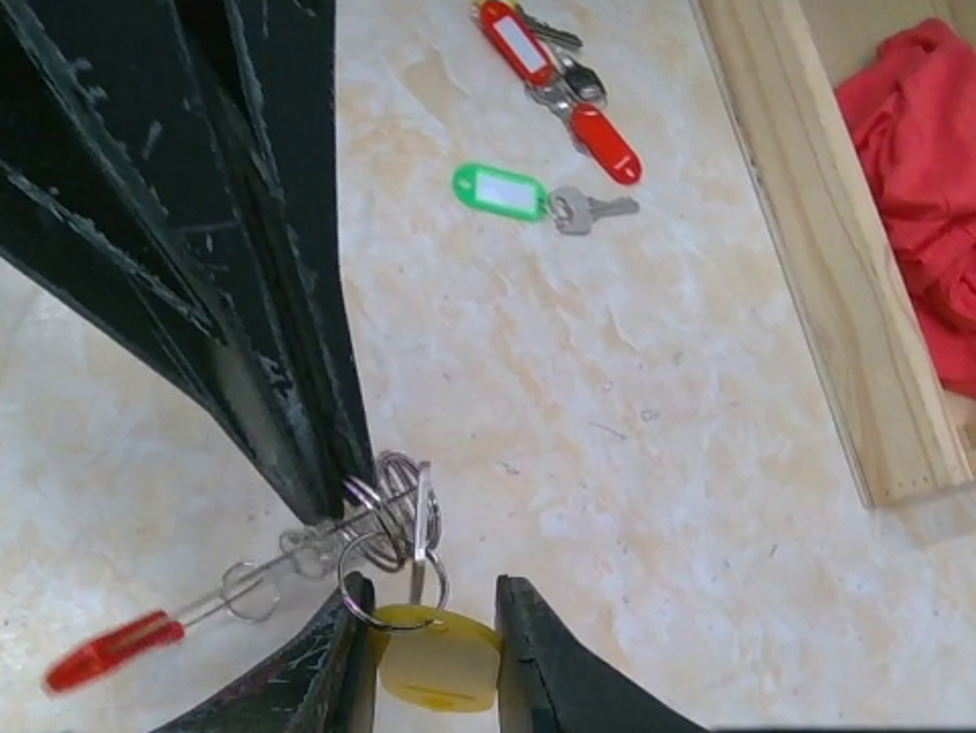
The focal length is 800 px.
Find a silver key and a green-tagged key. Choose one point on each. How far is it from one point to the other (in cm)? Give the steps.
Silver key: at (576, 211), depth ≈ 38.9 cm
Green-tagged key: at (495, 191), depth ≈ 37.2 cm
Offset in the image plane ≈ 4.1 cm
Depth offset = 38.9 − 37.2 = 1.7 cm
Distance = √(offset in the image plane² + depth offset²) = √(4.1² + 1.7²) = 4.4 cm
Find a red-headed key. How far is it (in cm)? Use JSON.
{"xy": [503, 29], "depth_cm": 39.1}
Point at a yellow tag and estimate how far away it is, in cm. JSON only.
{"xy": [440, 667], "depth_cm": 12.6}
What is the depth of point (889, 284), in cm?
38.7
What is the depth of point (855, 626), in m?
0.40
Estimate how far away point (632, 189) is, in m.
0.41
